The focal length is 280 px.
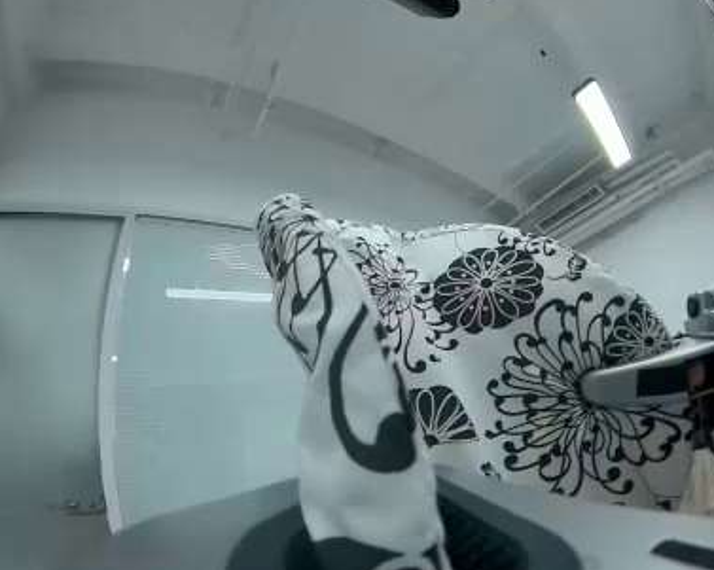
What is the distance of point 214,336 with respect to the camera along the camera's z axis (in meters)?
0.88

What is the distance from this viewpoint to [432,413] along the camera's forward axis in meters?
0.13

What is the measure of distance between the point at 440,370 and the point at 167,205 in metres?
1.07

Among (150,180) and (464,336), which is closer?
(464,336)

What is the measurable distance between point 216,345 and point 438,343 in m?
0.90

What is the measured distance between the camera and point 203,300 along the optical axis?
35.12 inches

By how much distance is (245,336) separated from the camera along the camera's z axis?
0.93m

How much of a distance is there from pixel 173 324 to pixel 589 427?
3.310ft

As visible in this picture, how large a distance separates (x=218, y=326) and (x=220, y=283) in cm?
14.7

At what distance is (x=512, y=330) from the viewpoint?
0.15m

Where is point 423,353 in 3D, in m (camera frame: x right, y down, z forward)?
(0.036, 0.037, 0.148)

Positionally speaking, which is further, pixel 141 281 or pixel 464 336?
pixel 141 281

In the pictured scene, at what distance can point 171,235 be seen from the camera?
2.890 feet

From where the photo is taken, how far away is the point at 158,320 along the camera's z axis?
81.2 centimetres

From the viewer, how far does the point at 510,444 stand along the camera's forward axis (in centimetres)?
12.6

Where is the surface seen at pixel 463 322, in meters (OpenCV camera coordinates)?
(0.060, 0.021, 0.154)

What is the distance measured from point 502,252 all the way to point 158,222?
104.0cm

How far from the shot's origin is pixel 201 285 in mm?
906

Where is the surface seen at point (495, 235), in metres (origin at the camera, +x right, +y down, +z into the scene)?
(0.089, -0.034, 0.174)

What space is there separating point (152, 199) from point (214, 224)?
23.1 centimetres
